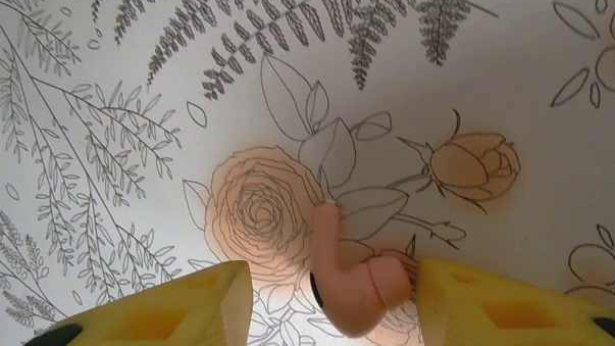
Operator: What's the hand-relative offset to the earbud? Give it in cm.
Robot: To get to the earbud: 0.5 cm right, 0.6 cm down and 0.1 cm back.
